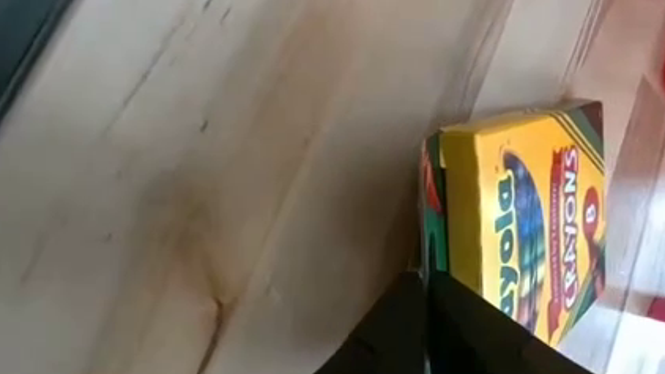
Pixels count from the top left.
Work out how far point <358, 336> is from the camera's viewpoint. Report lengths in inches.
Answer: approximately 2.9 inches
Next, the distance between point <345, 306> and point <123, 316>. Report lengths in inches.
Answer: approximately 2.0 inches
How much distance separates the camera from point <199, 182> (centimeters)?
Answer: approximately 10.4 centimeters
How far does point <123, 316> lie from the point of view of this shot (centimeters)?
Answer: approximately 10.4 centimeters
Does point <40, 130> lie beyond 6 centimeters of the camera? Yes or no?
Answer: yes
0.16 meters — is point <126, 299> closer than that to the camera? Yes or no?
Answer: yes
